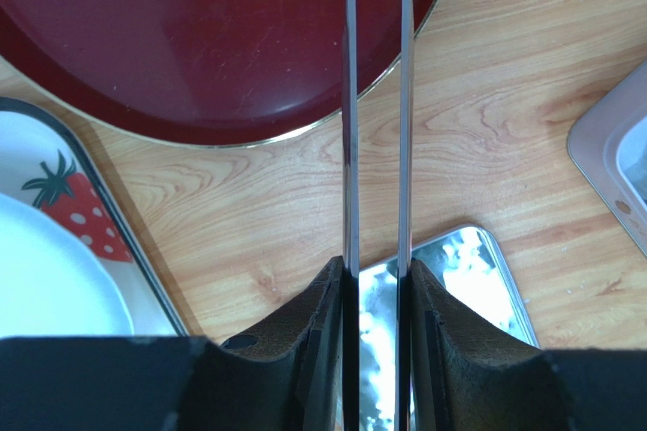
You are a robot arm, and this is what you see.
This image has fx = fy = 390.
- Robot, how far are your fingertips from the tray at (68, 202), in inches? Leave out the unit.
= 10.0
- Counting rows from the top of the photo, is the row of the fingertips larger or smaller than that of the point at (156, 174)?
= larger
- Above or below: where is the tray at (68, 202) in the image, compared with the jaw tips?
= above
